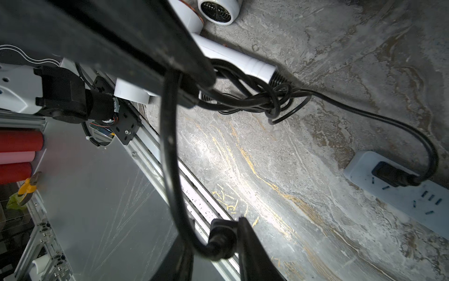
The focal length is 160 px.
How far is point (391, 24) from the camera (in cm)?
21.3
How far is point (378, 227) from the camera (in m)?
0.214
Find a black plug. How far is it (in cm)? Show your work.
Location: (392, 175)
Endpoints: (392, 185), (399, 169)
Apparent span = sqrt((399 - 392)^2 + (185 - 169)^2) = 17 px
True span ≈ 2.0 cm
Depth = focal length * true span / apparent span = 160 * 2.0 / 17 = 18.8 cm
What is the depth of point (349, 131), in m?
0.228
